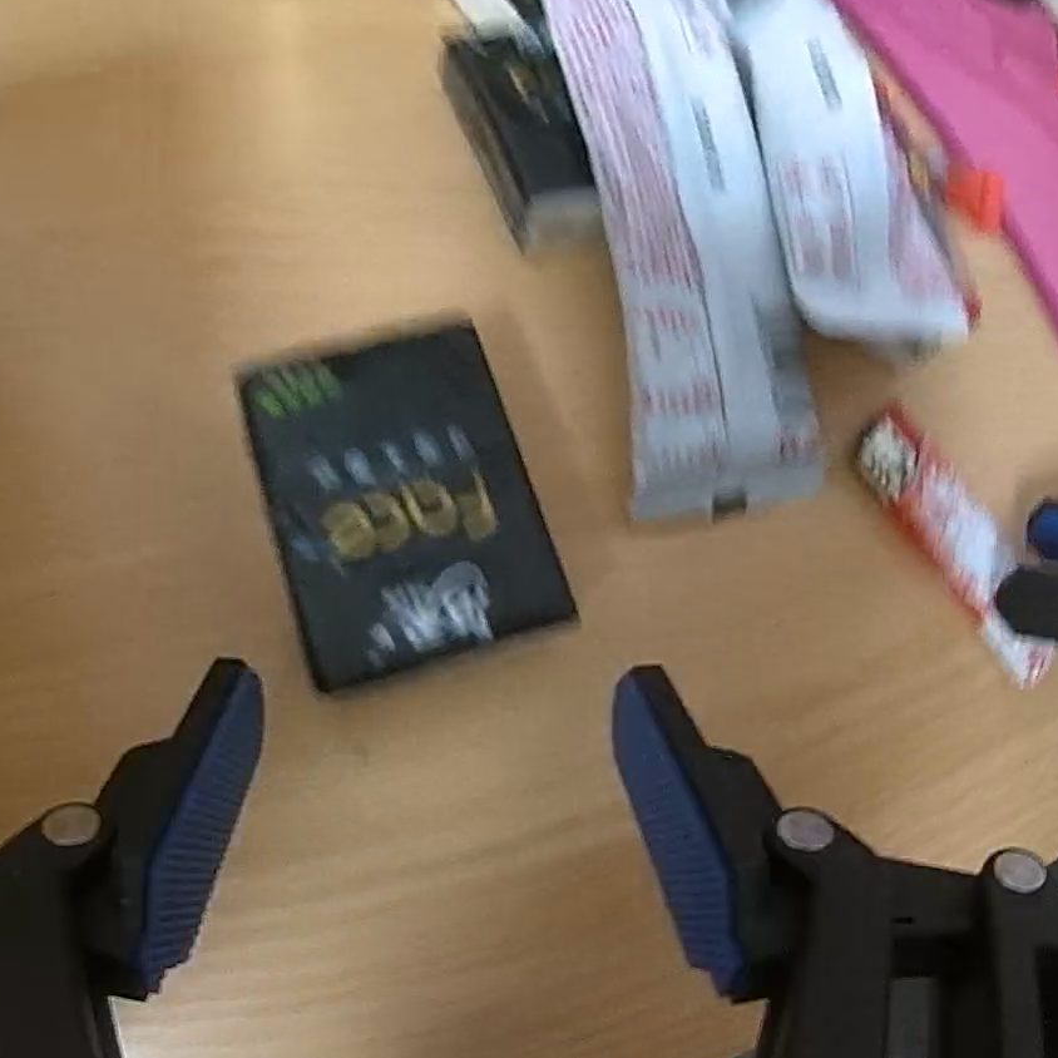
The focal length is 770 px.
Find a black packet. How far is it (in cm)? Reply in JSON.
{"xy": [405, 520], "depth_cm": 13.1}
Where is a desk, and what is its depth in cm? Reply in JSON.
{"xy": [92, 213], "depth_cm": 16.4}
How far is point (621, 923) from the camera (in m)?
0.12
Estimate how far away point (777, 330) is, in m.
0.14
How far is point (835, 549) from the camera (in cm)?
15.1
